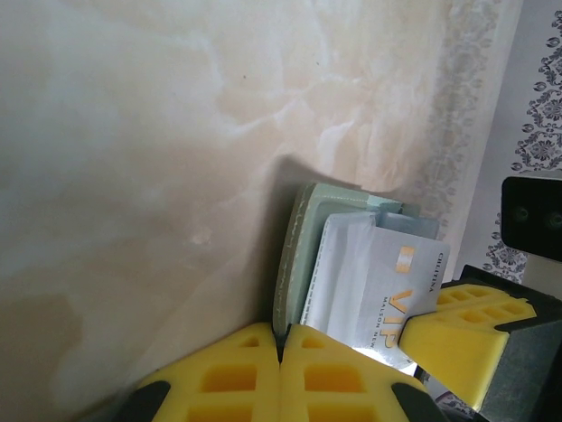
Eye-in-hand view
Q1. I need the actual distance from the spot at (304, 370) to the spot at (299, 109), not the on-screen one. I need it in inches.
A1. Somewhere around 2.3 inches.

Q2. If you stretched a string from the spot at (304, 205) straight to the spot at (271, 70), how long would it be (inches)?
A2. Around 1.3 inches.

Q3. How much more remote from the camera is the spot at (483, 376) than the spot at (299, 109) (inches)?
A3. Around 2.1 inches, I think.

